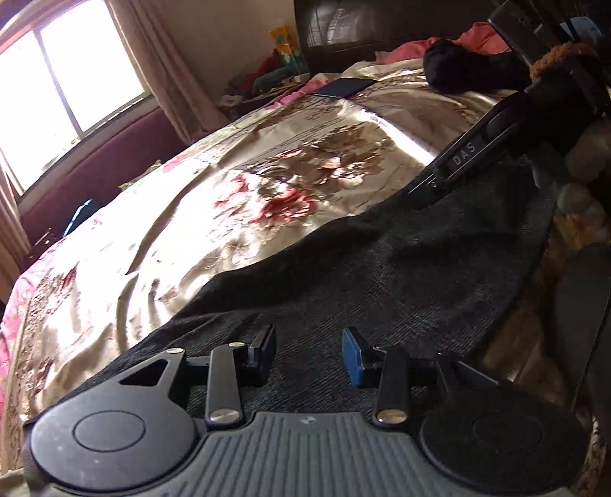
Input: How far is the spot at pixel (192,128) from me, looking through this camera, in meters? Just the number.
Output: 1.80
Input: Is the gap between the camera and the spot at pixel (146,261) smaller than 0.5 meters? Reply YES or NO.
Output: YES
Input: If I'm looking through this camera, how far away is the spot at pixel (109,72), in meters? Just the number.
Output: 1.49
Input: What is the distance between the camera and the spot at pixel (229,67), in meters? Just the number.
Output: 1.80
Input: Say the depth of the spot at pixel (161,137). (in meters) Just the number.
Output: 1.75
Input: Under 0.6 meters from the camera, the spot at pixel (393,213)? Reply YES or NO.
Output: YES
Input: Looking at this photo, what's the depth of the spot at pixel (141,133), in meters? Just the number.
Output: 1.67
